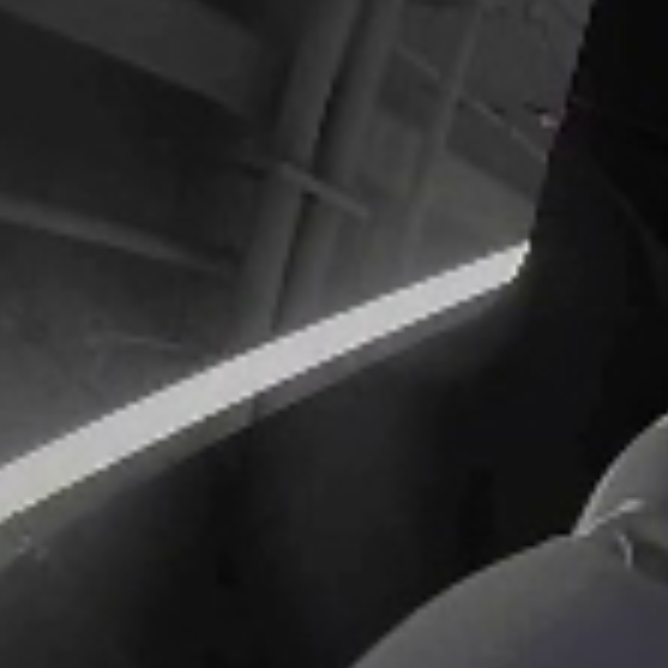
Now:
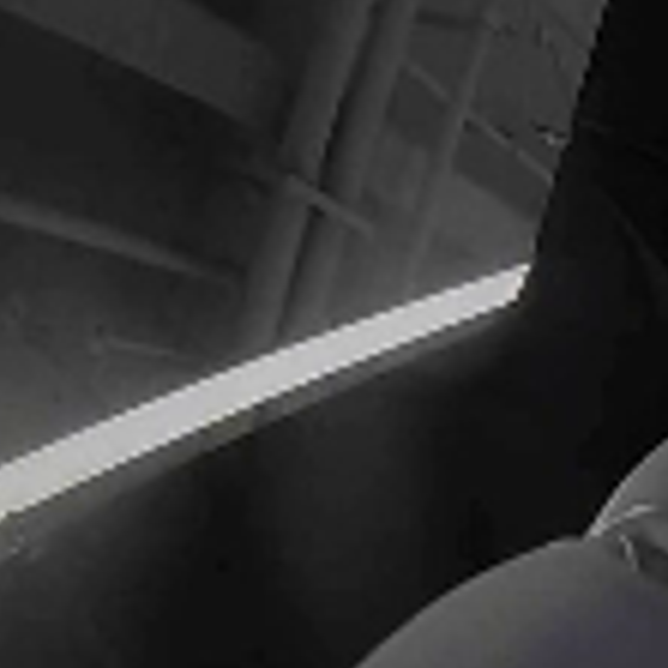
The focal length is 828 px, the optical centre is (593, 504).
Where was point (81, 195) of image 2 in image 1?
[75, 189]
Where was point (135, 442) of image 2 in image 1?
[136, 436]
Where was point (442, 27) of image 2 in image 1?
[433, 8]
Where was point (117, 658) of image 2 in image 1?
[126, 658]
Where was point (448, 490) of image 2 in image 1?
[451, 476]
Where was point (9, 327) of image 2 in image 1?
[5, 325]
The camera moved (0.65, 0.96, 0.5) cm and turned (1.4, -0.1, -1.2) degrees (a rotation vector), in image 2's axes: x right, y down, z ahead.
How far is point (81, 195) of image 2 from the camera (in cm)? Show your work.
Same point in image 1: (75, 189)
Lens distortion: too large to triangulate
Estimated depth ~ 192.2 cm
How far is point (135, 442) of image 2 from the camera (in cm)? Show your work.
Same point in image 1: (136, 436)
Lens distortion: too large to triangulate
Estimated depth ~ 145.2 cm
